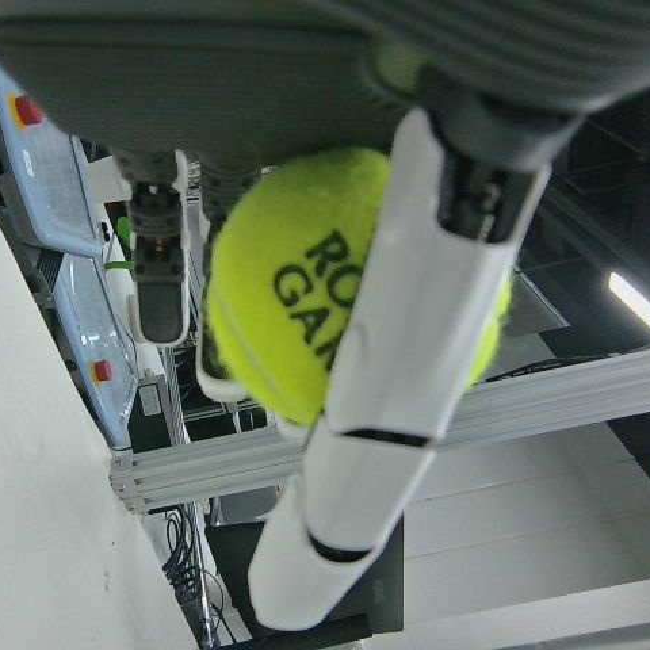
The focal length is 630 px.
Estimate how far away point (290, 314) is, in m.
0.096
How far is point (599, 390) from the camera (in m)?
0.613
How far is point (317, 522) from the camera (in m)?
0.095
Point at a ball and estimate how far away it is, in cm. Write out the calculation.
Location: (328, 297)
Edges: (249, 394), (318, 153)
Apparent span = sqrt((318 - 249)^2 + (394 - 153)^2) = 251 px
Actual span: about 4.1 cm
Distance from the camera = focal length * actual span / apparent span = 630 * 4.1 / 251 = 10.3 cm
